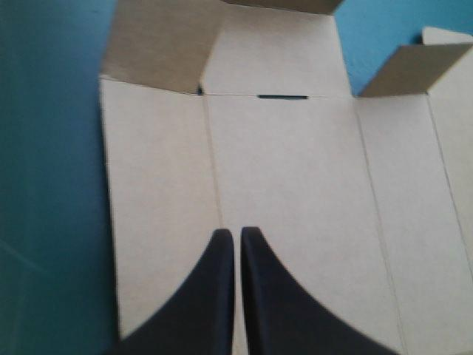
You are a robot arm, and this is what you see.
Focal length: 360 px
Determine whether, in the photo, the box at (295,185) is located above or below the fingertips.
Above
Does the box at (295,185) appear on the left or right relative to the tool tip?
right
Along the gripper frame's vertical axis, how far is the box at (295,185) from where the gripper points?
87 mm down
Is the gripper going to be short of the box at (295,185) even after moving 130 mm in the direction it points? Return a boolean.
True
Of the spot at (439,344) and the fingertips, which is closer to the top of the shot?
The fingertips
